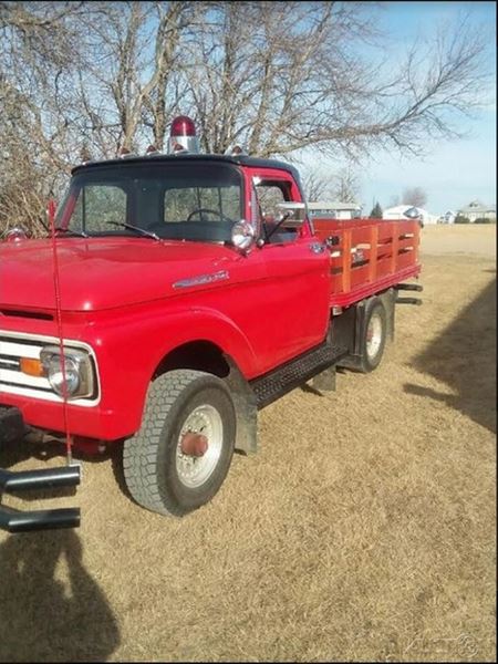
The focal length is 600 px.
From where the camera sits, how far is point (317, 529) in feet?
11.0

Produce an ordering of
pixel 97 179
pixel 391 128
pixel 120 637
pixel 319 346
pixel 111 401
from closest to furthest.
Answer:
pixel 120 637
pixel 111 401
pixel 97 179
pixel 319 346
pixel 391 128

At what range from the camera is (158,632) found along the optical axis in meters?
2.20

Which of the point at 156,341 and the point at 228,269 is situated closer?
the point at 156,341

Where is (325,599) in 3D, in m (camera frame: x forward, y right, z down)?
(2.71, 0.35, 1.20)

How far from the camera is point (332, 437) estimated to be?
4742 mm

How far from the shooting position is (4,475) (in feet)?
9.50

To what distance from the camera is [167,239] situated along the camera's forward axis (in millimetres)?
4180

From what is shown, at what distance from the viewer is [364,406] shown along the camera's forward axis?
5488mm

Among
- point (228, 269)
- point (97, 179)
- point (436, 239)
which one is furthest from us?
point (436, 239)

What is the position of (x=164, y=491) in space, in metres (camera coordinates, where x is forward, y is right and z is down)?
(3.35, -0.47, 0.89)

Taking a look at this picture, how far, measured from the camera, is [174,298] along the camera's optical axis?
3.35 metres

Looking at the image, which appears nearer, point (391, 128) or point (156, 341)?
point (156, 341)

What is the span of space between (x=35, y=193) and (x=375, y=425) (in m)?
5.60

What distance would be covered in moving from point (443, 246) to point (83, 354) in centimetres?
498

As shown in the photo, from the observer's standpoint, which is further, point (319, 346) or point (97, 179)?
point (319, 346)

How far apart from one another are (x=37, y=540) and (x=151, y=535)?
0.62 meters

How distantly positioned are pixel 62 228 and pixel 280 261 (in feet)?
5.55

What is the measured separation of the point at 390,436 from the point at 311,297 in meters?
1.27

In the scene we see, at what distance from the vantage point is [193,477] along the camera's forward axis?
365 centimetres

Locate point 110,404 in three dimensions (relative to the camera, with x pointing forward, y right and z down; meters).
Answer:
(2.92, -0.67, 0.35)

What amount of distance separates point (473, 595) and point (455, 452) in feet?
6.22

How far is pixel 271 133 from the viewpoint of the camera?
37.5ft
